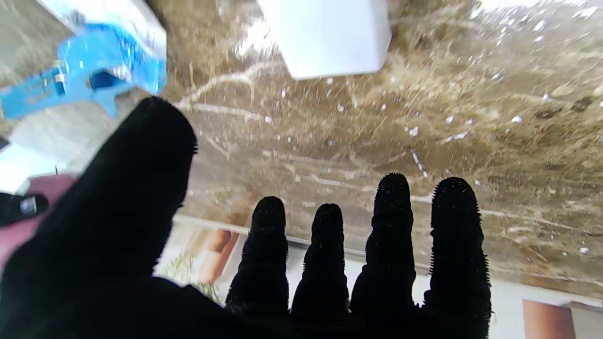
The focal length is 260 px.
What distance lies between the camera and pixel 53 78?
211 millimetres

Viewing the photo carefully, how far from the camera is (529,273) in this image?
35.5 centimetres

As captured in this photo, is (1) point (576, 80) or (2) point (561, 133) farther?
(2) point (561, 133)

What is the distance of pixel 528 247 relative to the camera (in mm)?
301

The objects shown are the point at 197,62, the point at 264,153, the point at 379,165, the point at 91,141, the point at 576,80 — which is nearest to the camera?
the point at 576,80

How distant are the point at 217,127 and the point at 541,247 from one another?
1.302 ft

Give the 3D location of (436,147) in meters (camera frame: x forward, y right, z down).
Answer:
(0.215, 0.110, -0.022)

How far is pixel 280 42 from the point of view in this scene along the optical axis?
0.14 m

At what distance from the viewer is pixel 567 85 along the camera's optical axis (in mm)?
144

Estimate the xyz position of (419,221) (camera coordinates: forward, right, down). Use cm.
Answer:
(33.1, 14.7, 6.1)

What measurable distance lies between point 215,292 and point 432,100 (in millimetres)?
728

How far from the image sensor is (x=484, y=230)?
0.30 meters

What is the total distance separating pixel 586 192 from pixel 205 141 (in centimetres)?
38.5

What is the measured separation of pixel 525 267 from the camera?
343 mm

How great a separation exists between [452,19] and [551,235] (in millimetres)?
267

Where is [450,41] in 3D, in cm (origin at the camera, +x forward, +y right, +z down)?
(14.5, 8.2, -7.5)

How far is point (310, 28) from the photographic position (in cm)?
12.9

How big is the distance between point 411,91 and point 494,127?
6.5 cm

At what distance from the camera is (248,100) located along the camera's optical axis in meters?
0.24

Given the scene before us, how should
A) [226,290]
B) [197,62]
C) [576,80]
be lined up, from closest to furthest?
1. [576,80]
2. [197,62]
3. [226,290]

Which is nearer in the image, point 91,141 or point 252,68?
point 252,68

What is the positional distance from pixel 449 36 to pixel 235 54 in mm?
147

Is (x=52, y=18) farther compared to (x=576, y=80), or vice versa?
(x=52, y=18)
